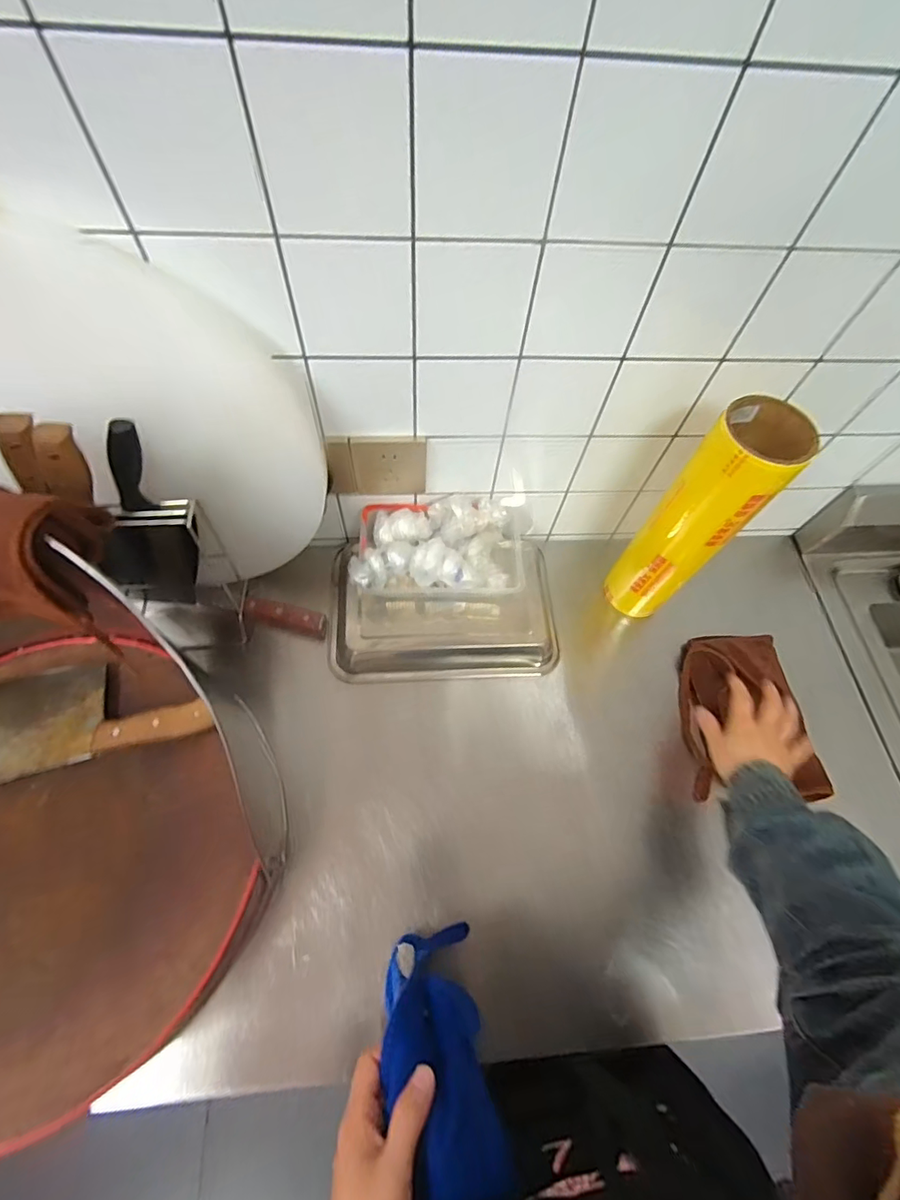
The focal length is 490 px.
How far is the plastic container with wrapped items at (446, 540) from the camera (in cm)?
62.3
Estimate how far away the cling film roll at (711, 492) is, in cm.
58.6
